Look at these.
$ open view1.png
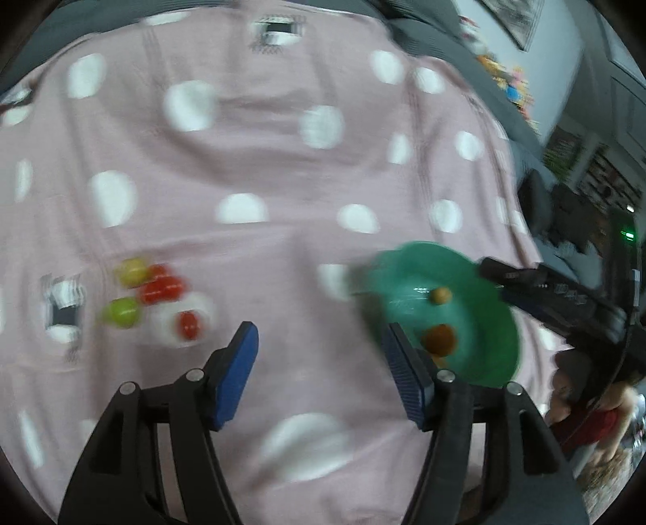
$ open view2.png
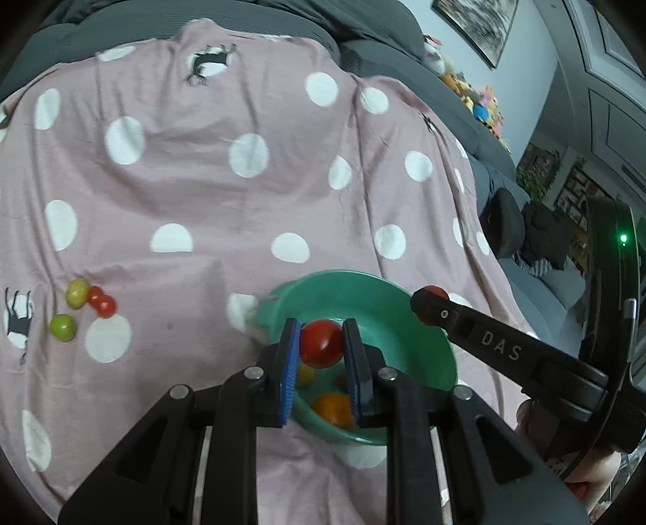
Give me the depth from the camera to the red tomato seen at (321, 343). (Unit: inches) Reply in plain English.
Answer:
About 4.5 inches from the camera.
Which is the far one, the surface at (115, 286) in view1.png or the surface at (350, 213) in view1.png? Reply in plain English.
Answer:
The farther one is the surface at (350, 213) in view1.png.
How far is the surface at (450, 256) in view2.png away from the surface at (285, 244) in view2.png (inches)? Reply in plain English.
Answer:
Roughly 13.4 inches.
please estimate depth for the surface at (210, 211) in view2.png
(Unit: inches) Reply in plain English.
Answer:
14.1 inches or so.
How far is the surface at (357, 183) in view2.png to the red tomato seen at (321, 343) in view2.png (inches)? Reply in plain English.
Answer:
~17.1 inches
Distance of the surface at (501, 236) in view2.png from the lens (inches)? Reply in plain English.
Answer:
About 31.8 inches.
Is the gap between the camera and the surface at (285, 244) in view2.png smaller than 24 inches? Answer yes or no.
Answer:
Yes
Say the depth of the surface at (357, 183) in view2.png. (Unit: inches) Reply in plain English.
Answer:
Its depth is about 19.3 inches.
